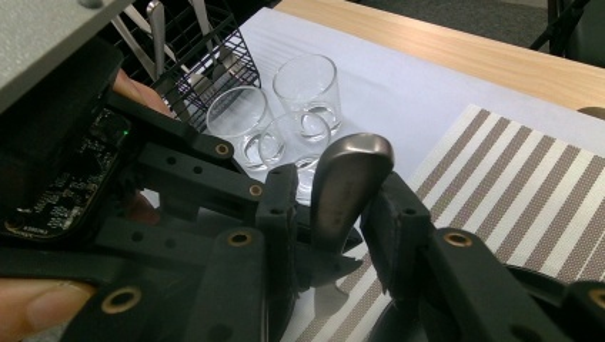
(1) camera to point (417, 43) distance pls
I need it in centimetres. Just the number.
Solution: 47.3
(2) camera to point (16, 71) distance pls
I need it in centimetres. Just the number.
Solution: 6.7
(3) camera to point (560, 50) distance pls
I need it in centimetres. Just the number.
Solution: 66.5
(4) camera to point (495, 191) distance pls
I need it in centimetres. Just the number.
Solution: 31.2
